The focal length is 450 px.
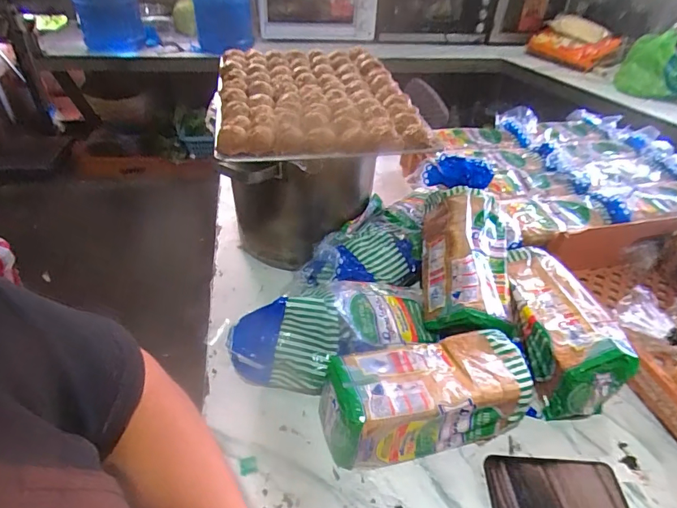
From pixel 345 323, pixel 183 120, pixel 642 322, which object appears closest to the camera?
pixel 345 323

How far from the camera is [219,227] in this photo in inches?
39.38

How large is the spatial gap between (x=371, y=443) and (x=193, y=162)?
2.03 m

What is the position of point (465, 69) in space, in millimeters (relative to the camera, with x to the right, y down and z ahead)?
(739, -1073, 2606)

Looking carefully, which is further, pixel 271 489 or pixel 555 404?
pixel 555 404

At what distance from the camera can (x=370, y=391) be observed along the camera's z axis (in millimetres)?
549

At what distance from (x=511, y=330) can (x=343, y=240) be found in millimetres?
312

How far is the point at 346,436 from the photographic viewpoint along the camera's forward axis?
1.861 ft

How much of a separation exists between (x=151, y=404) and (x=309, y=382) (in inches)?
12.67

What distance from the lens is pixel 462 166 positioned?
32.78 inches

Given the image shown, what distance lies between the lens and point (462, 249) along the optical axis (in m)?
0.73

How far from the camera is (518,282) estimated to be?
0.73 meters

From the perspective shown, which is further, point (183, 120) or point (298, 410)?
point (183, 120)

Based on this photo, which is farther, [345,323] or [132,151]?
[132,151]

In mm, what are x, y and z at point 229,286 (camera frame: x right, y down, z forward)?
(-212, 63, 870)

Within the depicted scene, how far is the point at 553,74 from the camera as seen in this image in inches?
95.18

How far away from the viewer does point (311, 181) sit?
73.2cm

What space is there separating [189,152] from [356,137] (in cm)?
177.2

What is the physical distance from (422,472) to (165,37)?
242.2cm

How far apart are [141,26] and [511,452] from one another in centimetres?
227.9

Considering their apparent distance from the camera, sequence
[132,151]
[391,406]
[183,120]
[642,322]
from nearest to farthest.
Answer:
[391,406]
[642,322]
[183,120]
[132,151]

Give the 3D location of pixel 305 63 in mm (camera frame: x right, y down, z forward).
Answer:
(-68, -390, 917)

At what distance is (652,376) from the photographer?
2.222 feet
